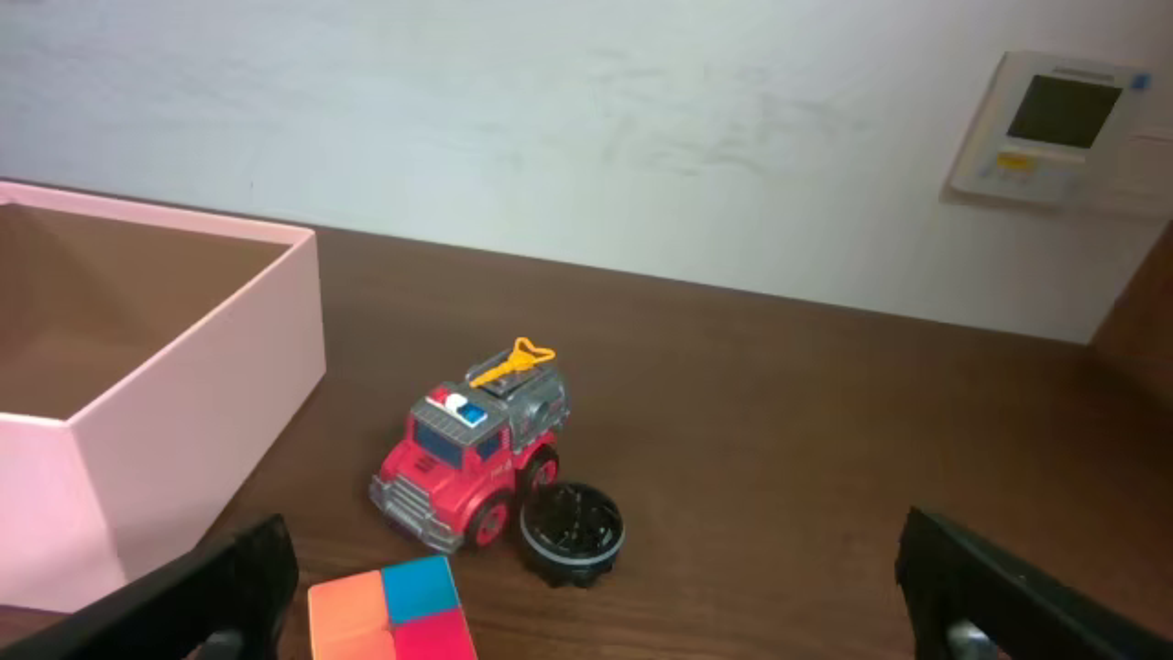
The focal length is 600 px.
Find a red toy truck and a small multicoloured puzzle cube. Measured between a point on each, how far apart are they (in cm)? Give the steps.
Red toy truck: pixel (473, 455), depth ≈ 27.0 cm
Small multicoloured puzzle cube: pixel (385, 613), depth ≈ 20.6 cm
Gap across the image ≈ 4.6 cm
Depth gap = 27.0 − 20.6 = 6.4 cm
Total distance = √(gap across the image² + depth gap²) = √(4.6² + 6.4²) = 7.9 cm
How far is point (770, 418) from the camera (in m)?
0.435
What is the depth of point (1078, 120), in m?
0.507
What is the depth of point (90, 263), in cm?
36.7
